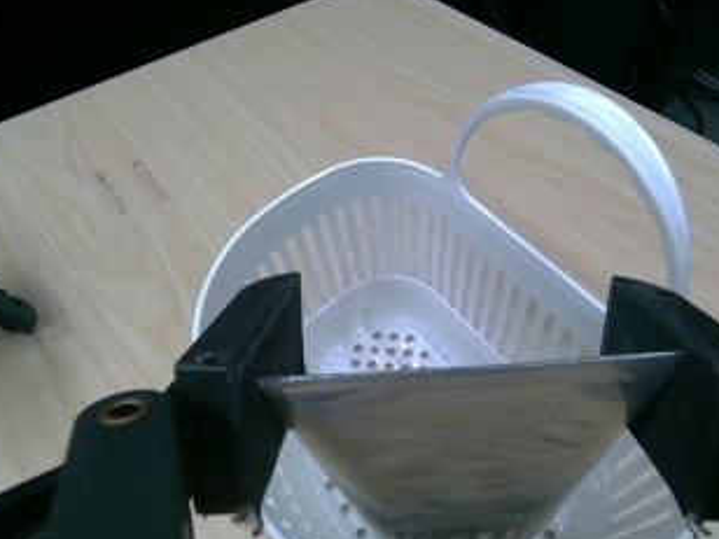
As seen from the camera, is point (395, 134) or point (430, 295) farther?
point (395, 134)

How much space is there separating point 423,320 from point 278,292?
169 mm

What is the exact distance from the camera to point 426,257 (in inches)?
8.87

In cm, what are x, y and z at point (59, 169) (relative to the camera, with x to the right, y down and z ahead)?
(-20.8, -7.0, 37.2)

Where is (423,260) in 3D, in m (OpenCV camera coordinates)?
(0.029, -0.004, 0.228)

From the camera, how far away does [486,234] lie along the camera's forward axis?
0.18 metres

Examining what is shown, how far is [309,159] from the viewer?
13.93 inches

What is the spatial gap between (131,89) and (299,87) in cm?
13.7

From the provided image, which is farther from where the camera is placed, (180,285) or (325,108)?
(325,108)

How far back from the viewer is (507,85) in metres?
0.39

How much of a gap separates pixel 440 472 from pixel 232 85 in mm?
400

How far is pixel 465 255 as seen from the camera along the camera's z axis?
0.20 meters

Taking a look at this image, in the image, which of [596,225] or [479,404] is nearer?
[479,404]

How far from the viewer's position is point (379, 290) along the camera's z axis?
250 millimetres

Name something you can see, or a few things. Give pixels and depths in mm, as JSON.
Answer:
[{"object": "open white basket", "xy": [377, 241], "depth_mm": 227}, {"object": "flat metal blade", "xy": [470, 439], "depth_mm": 70}]

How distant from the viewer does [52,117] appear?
0.41m

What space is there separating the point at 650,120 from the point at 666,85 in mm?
1111

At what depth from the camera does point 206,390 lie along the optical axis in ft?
0.22
